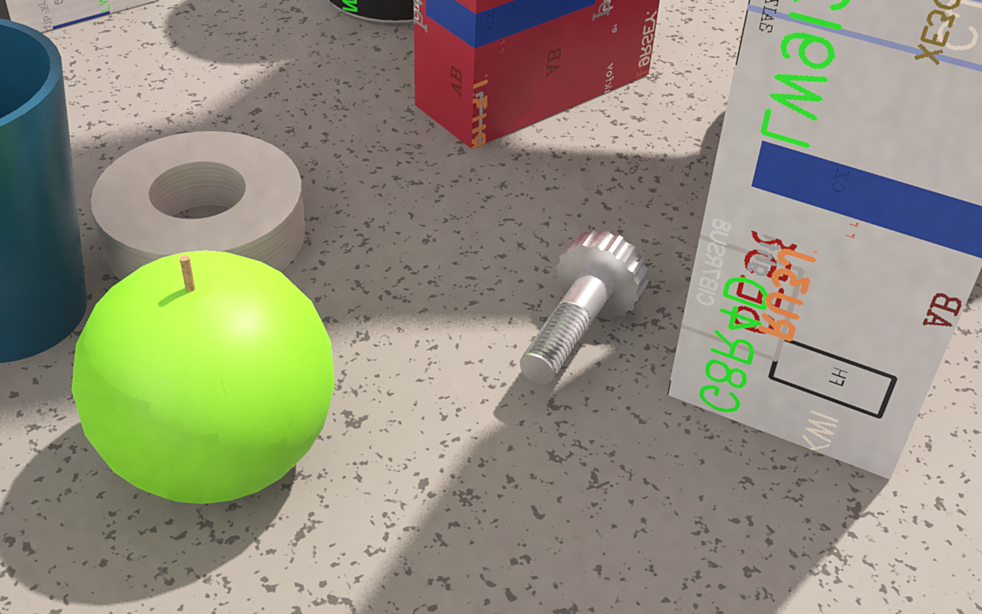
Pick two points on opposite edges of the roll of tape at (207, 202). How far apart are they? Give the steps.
True span ~ 6.8 cm
Endpoints: (92, 210), (301, 197)
Span in pixels = sqrt((301 - 92)**2 + (210 - 197)**2) = 209 px
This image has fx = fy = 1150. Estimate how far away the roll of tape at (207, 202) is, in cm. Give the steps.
Depth = focal length * true span / span in pixels = 1150 * 6.8 / 209 = 37.4 cm
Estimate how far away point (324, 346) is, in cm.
30.2
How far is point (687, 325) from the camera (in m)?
0.329
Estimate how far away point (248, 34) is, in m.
0.499
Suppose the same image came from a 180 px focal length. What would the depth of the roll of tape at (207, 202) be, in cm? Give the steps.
Depth = focal length * true span / span in pixels = 180 * 6.8 / 209 = 5.9 cm
